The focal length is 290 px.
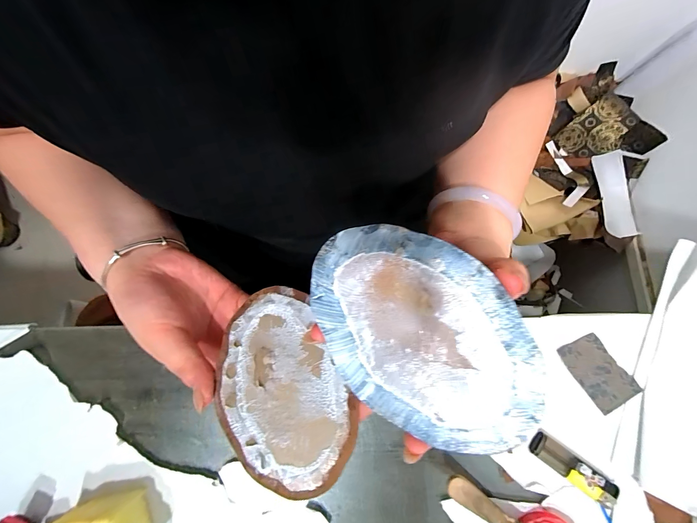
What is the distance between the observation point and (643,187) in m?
0.649

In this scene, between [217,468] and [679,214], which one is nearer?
[217,468]

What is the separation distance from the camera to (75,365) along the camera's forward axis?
0.303 m

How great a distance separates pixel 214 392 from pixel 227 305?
7.2 centimetres

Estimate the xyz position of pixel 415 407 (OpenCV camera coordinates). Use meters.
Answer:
(0.034, 0.073, 0.148)

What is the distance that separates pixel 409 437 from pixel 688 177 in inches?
30.84

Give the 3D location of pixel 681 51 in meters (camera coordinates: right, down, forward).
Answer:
(0.628, -0.395, 0.553)

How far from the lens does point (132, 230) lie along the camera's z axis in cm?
25.4

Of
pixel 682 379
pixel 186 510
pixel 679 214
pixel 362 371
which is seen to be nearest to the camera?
pixel 362 371

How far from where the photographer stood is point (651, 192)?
633 millimetres

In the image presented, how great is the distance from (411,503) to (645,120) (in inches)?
33.99

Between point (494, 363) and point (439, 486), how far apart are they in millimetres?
224

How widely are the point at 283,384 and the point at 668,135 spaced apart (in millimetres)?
869

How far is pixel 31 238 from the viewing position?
42.72 inches

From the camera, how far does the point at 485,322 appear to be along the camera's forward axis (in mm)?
137

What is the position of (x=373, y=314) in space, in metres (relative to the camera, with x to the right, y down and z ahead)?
(0.013, 0.028, 0.156)

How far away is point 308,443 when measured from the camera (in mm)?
176

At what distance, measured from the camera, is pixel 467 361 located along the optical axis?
141 mm

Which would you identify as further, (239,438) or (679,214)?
(679,214)

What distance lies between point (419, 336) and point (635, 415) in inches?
12.14

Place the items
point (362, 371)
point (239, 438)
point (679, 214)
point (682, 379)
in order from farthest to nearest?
point (679, 214), point (682, 379), point (239, 438), point (362, 371)

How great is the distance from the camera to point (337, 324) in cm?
16.3

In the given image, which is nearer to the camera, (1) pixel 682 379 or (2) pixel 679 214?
(1) pixel 682 379
